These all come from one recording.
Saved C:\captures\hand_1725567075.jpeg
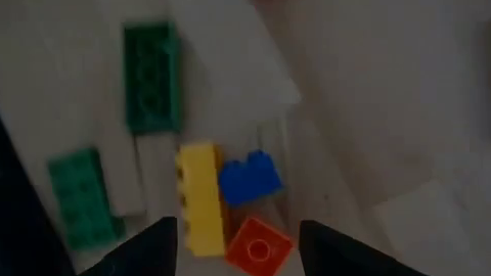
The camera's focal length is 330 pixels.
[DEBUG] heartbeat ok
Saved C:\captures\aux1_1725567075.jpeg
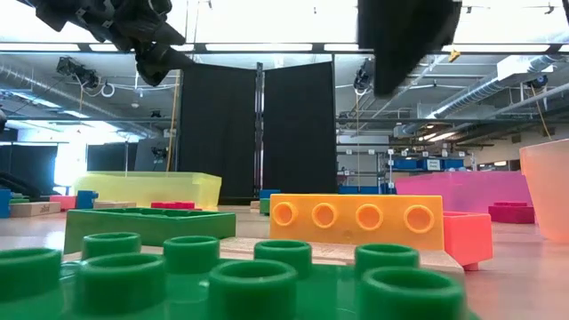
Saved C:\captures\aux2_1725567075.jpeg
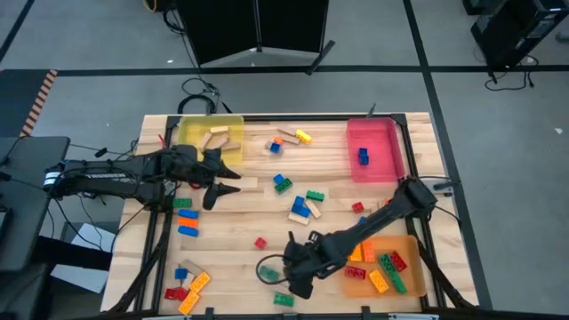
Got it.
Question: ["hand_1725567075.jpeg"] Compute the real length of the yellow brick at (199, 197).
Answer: approximately 6.6 cm

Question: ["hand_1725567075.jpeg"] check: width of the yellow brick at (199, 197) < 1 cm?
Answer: no

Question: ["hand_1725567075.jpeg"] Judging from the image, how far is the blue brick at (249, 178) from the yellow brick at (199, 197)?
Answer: approximately 3.0 cm

